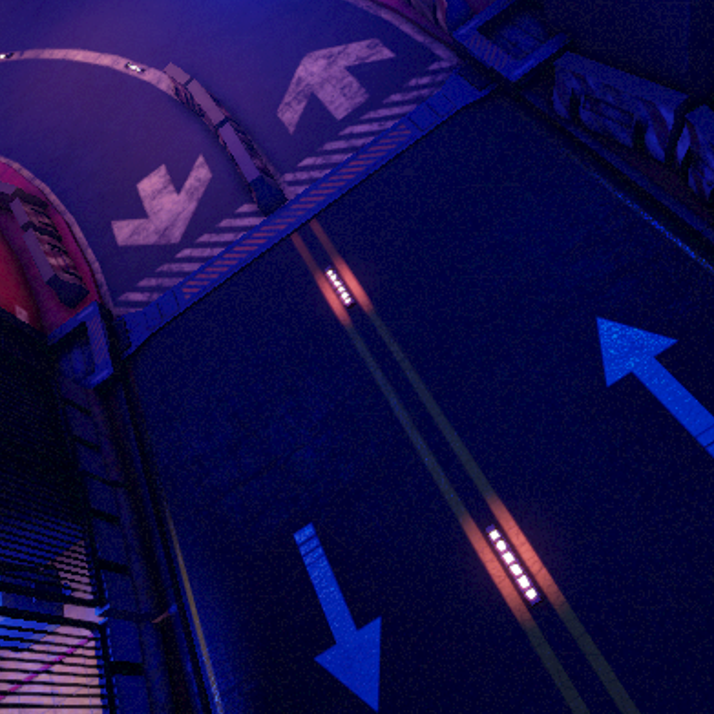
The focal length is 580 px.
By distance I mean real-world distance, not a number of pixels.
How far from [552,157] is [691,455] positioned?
19.9ft

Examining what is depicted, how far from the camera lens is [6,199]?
1827 centimetres

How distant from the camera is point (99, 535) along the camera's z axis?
30.5ft

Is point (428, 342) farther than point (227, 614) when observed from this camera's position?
Yes

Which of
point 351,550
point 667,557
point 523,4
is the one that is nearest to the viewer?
point 667,557

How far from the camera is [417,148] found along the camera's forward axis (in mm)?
12579

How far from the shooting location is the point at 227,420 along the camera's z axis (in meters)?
11.0

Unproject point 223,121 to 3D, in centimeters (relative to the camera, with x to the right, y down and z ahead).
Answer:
(-305, -535, 1479)

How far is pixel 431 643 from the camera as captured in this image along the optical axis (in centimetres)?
728

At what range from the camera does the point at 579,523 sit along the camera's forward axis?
7.29 meters

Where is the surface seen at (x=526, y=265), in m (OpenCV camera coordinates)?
(2.85, -1.45, 9.84)

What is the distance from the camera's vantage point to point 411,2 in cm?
1489

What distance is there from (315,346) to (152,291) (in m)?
5.14

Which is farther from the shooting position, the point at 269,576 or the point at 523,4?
the point at 523,4

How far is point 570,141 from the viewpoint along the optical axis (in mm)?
10853

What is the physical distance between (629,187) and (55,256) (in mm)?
13180

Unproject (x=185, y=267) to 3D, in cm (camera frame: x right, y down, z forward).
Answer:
(-385, -191, 1400)

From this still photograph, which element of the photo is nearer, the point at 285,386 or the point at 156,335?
the point at 285,386

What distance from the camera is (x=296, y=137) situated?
1468cm

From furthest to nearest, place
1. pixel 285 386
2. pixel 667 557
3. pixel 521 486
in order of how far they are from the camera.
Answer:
pixel 285 386 → pixel 521 486 → pixel 667 557

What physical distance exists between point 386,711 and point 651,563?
388 centimetres

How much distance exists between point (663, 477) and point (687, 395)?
122 centimetres

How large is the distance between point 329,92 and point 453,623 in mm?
12596
